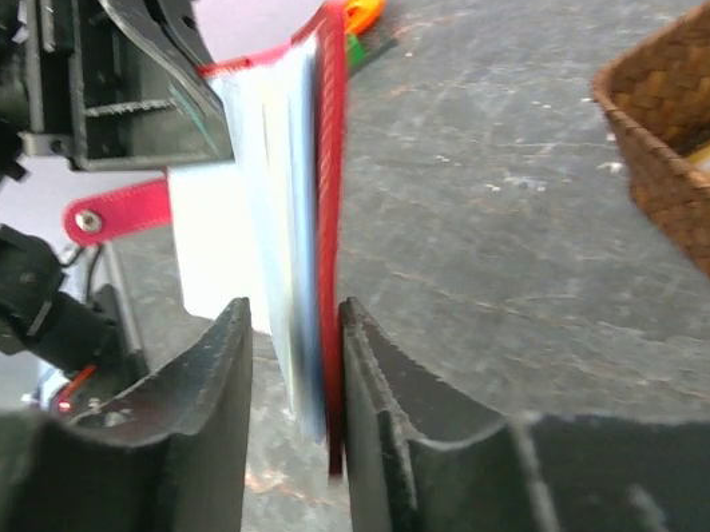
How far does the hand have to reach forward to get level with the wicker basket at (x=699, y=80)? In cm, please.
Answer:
15.4 centimetres along the approach axis.
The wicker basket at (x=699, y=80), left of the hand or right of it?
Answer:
Going by the photo, right.
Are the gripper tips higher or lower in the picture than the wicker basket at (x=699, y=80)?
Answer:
In the picture, the gripper tips appear lower than the wicker basket at (x=699, y=80).
